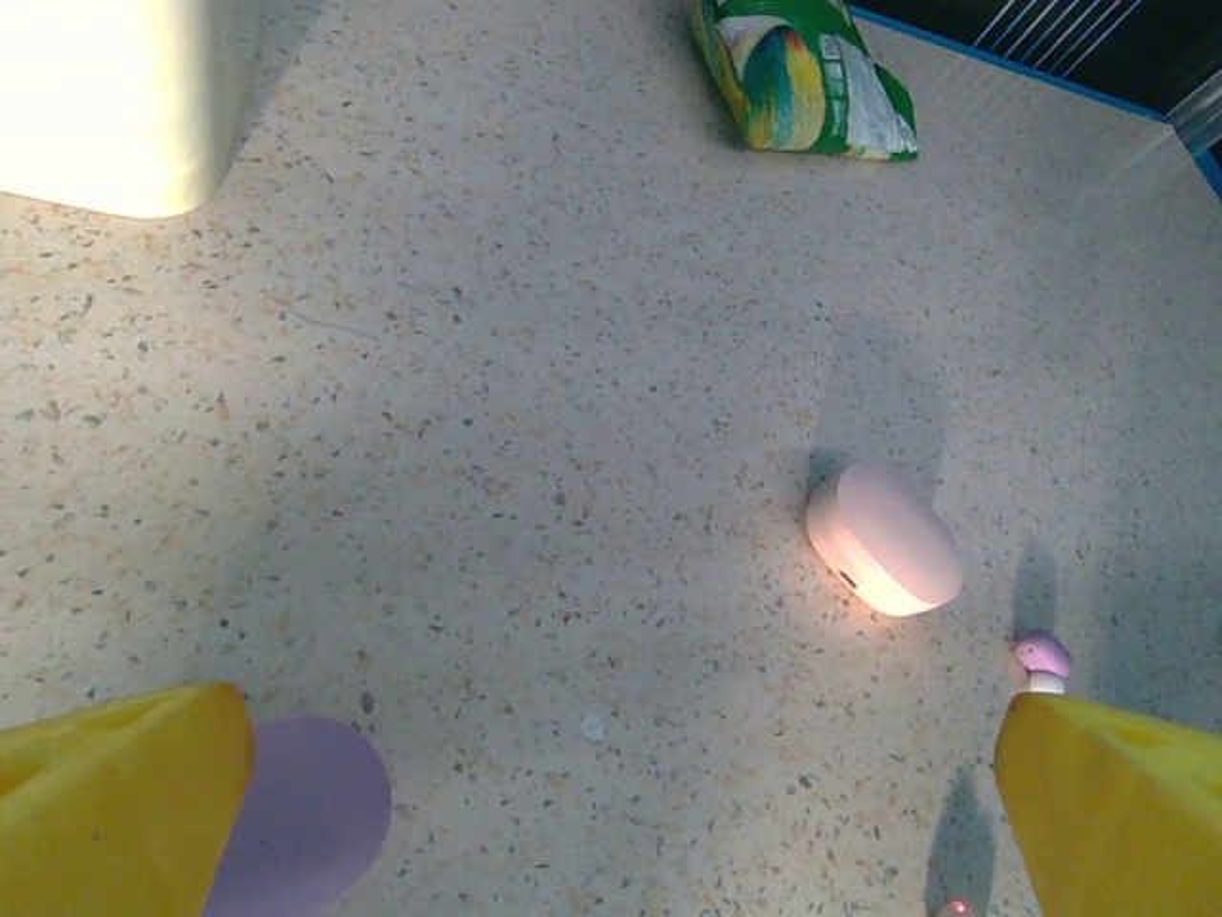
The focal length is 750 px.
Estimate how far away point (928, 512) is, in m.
0.273
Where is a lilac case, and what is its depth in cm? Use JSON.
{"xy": [308, 812], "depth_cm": 15.7}
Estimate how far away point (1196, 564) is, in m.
0.370
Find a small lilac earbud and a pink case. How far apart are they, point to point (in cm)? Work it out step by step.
Small lilac earbud: pixel (1041, 660), depth ≈ 28.3 cm
Pink case: pixel (883, 541), depth ≈ 25.7 cm
Difference in the image plane ≈ 8.6 cm
Depth difference = 28.3 − 25.7 = 2.6 cm
Straight-line distance = √(difference in the image plane² + depth difference²) = √(8.6² + 2.6²) = 9.0 cm
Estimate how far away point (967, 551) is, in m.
0.309
